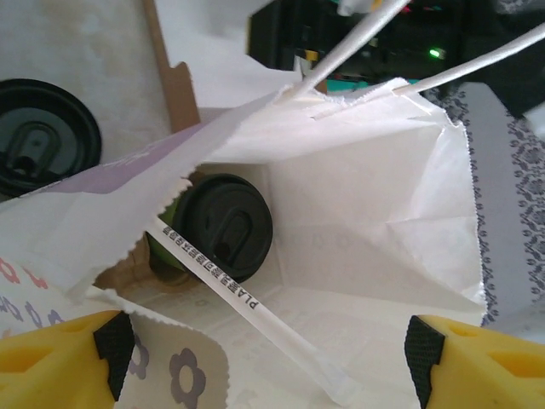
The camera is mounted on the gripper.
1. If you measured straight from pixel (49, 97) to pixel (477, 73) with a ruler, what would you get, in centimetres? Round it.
32 cm
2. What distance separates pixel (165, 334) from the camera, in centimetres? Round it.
9 cm
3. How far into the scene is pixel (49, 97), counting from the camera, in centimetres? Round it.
26 cm
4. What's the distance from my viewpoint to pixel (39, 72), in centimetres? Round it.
28 cm
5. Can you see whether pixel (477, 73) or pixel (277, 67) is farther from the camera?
Pixel (277, 67)
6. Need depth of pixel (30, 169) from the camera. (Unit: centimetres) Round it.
25 cm
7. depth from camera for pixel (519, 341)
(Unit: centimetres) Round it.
7 cm
